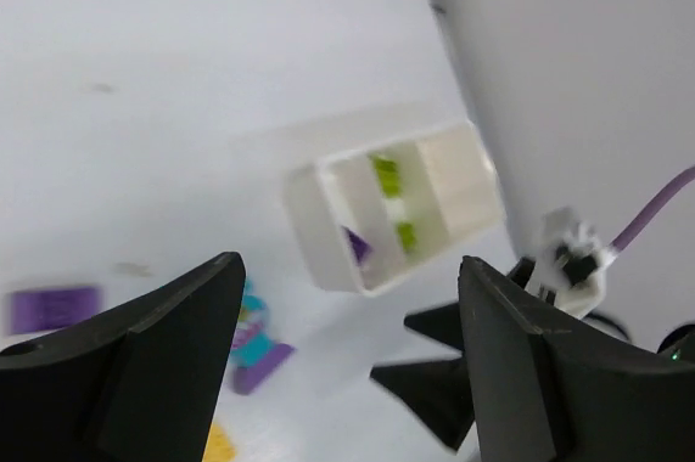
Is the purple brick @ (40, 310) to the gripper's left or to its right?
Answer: My answer: left.
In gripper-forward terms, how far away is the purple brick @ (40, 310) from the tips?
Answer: 0.085 m forward.
